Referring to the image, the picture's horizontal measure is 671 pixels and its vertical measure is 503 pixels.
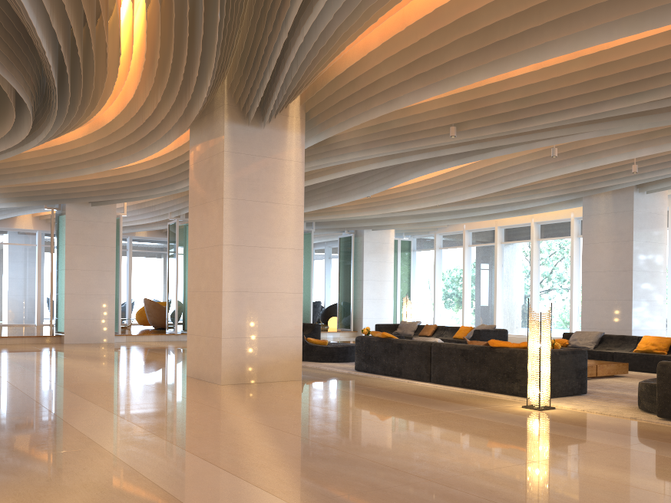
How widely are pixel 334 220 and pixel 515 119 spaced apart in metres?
10.9

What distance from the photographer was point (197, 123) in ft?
32.9

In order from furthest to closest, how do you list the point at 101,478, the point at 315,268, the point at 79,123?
the point at 315,268 > the point at 79,123 > the point at 101,478

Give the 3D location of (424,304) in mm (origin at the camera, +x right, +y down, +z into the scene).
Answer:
(3085, 1832, 23604)

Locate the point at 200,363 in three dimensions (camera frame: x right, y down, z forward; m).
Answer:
(-1.91, 1.59, 9.57)

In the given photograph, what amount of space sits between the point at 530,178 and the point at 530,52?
670cm

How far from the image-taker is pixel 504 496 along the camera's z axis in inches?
152

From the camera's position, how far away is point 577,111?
8730mm

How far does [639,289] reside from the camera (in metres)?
14.3

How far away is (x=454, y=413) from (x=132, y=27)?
5767 millimetres

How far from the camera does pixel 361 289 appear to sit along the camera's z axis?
2222 centimetres

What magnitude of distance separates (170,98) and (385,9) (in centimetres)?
360

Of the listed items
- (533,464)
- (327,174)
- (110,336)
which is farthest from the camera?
(110,336)

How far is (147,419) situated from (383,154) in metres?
6.27

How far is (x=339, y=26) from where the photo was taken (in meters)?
6.95

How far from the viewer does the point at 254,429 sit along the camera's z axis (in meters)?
5.84

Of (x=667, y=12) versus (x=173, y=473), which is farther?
(x=667, y=12)

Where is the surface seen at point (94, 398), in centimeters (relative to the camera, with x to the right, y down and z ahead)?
(-273, 166, 761)

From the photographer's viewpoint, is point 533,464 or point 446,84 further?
point 446,84

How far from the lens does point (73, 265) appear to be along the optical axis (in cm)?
1721

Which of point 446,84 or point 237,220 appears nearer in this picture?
point 446,84

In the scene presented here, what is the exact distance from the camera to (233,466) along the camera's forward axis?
14.8ft

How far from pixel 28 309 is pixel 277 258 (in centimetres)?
1731
